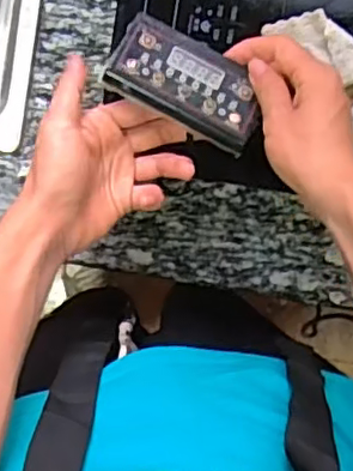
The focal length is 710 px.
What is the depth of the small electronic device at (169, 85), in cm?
50.9
